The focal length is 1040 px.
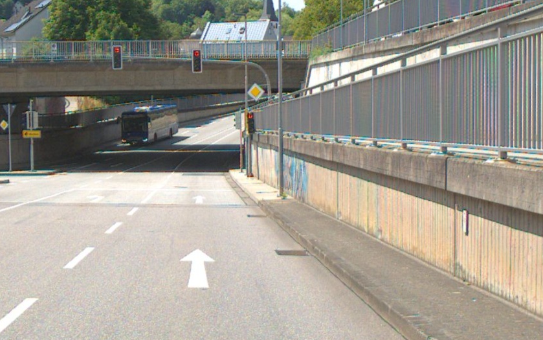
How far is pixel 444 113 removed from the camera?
1259 cm

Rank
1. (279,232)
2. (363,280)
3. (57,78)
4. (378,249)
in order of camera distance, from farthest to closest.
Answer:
(57,78) → (279,232) → (378,249) → (363,280)

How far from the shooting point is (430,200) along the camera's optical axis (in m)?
13.1

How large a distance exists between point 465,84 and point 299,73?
58.3 m

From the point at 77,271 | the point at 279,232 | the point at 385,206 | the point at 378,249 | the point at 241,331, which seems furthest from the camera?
the point at 279,232

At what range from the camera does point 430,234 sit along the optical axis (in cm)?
1321

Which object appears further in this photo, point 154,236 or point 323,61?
point 323,61

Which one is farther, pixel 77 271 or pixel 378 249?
pixel 378 249

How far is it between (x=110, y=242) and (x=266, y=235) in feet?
10.8

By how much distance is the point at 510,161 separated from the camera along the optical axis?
989cm

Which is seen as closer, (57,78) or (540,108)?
(540,108)

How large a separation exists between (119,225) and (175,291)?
10.1m

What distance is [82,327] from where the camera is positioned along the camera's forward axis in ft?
29.6

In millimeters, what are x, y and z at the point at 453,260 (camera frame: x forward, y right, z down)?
(12035, 2063, 983)

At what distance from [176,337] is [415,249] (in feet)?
20.1

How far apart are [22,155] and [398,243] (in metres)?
59.4

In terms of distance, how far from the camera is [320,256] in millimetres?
15495

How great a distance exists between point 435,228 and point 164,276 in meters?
3.37

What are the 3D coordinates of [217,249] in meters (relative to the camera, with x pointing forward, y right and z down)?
(16.61, -0.87, 1.20)

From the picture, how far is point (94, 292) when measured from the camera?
1138cm

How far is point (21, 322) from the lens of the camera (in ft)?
30.5

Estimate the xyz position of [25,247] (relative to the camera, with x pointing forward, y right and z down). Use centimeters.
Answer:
(1645, -391, 117)

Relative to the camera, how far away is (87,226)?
2102cm
